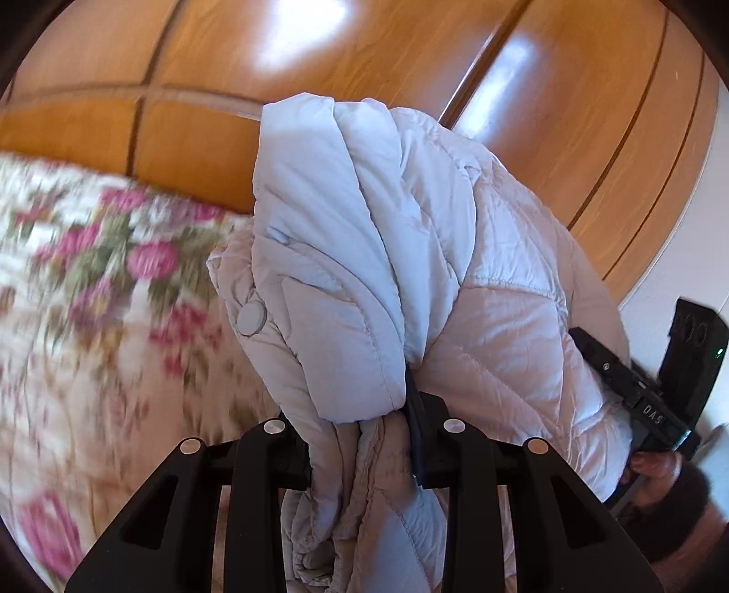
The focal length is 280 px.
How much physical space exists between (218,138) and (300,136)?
0.850ft

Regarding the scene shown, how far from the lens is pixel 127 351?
132 millimetres

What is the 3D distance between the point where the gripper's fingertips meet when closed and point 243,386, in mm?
85

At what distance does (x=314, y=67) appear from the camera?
8.84 inches

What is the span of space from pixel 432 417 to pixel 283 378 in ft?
0.163

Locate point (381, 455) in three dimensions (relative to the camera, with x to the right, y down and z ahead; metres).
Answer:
(0.006, 0.050, 0.084)

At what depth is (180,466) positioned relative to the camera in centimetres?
5.5

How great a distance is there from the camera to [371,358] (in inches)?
3.31

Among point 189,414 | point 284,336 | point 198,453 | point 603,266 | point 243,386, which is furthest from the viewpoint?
point 603,266

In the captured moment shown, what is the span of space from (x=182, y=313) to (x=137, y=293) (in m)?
0.043

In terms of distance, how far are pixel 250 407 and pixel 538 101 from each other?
505 millimetres

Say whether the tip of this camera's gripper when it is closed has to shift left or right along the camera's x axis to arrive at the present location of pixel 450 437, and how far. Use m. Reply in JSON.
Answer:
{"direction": "right", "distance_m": 0.024}

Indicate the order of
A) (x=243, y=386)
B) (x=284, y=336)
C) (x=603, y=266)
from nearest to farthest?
(x=284, y=336), (x=243, y=386), (x=603, y=266)

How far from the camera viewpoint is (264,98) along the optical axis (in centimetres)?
23.8

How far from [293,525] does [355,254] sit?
99 mm

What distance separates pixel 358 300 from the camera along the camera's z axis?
0.280 ft

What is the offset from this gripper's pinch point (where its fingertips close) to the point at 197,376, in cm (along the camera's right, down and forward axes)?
(-10.5, 1.0, 2.1)

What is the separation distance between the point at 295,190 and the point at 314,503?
10.6 centimetres

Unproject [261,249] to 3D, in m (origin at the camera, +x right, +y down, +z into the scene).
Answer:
(-0.035, -0.019, 0.090)

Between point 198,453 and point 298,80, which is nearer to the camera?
point 198,453

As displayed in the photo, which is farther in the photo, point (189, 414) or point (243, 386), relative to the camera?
point (243, 386)

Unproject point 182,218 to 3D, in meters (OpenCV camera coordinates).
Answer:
(-0.177, -0.083, 0.224)

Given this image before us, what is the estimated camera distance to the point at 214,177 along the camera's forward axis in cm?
28.5

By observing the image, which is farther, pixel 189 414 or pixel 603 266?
pixel 603 266

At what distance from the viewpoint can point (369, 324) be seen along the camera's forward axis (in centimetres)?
8.5

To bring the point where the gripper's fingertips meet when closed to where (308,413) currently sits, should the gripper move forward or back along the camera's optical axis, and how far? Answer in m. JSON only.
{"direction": "back", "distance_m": 0.049}

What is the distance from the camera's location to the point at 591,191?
40.7 centimetres
